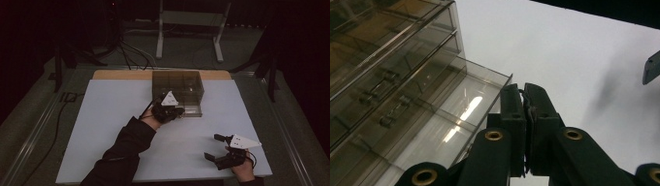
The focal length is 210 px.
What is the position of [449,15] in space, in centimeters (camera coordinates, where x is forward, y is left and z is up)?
(22.5, 4.8, 8.3)

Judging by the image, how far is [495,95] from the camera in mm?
271

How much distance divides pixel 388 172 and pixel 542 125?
19.4cm

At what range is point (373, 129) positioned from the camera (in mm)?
181

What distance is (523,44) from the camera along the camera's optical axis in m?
0.339

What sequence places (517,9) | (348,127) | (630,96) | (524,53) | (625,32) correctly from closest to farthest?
(348,127) < (630,96) < (524,53) < (625,32) < (517,9)

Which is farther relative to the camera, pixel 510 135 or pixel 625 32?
pixel 625 32

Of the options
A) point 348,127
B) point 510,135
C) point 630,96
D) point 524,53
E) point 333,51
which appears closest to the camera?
point 510,135

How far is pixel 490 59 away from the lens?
1.039ft

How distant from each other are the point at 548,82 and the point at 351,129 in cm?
22.3

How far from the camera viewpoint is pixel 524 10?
1.321 feet

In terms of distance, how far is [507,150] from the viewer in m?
0.065

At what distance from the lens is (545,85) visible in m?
0.283

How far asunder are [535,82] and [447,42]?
0.413ft

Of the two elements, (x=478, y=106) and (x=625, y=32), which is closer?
(x=478, y=106)

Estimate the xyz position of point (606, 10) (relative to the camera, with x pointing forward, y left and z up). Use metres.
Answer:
(0.520, -0.280, 0.207)

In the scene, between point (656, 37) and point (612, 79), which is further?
point (656, 37)

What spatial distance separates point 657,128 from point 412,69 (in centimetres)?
27.6

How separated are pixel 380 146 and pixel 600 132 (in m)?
0.230

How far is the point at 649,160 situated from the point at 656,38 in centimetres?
23.0

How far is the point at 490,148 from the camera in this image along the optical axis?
0.066 meters

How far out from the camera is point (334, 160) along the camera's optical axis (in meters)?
0.158

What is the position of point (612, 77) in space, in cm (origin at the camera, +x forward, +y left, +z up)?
(28.7, -16.4, 2.1)
